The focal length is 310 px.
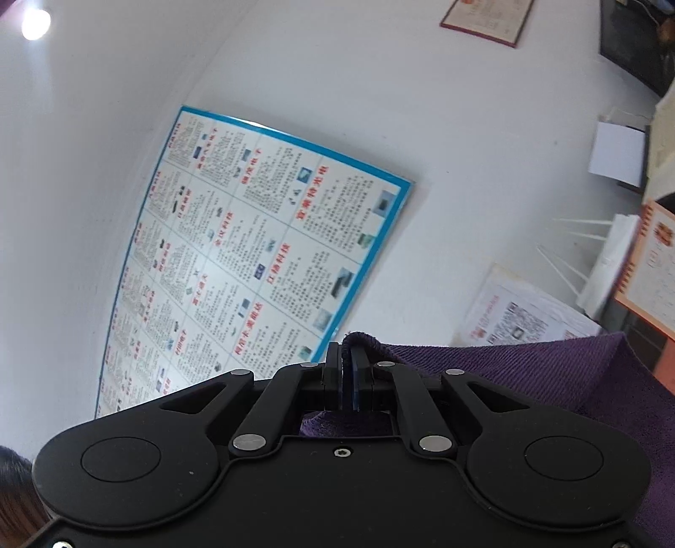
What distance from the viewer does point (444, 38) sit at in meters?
0.86

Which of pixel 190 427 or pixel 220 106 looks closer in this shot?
pixel 190 427

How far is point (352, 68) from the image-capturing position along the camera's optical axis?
982mm

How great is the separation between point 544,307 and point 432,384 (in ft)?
1.96

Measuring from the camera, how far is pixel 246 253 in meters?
1.06

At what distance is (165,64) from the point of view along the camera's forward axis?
116.9cm

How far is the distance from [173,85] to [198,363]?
55.71 inches

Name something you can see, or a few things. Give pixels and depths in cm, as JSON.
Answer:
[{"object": "blue-bordered wall poster", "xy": [262, 253], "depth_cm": 104.1}]

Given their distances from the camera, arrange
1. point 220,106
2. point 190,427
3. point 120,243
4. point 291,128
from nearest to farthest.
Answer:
point 190,427
point 291,128
point 220,106
point 120,243

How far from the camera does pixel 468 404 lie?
2.69 inches

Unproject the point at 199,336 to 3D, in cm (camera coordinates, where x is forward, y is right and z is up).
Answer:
(113.3, -56.2, -22.9)

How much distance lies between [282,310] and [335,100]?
0.76m

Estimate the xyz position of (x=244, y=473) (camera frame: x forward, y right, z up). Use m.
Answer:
(0.048, -0.018, -0.036)

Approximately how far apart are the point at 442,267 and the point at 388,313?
0.20 m

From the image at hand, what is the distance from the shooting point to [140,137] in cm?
127.3

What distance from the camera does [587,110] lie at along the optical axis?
67.2 centimetres

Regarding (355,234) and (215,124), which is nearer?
(355,234)

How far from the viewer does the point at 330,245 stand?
0.95 meters
